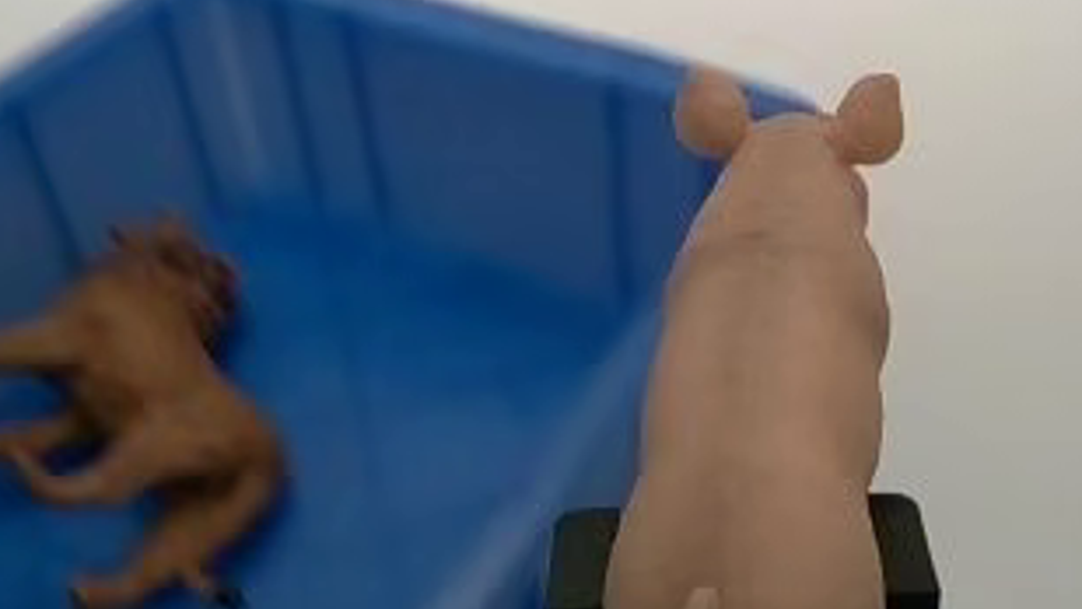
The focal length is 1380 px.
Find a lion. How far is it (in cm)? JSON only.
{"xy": [145, 407], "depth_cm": 28.8}
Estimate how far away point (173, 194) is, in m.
0.356
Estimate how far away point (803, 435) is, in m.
0.156
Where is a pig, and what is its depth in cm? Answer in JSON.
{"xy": [754, 393], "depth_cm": 15.8}
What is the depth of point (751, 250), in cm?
17.2
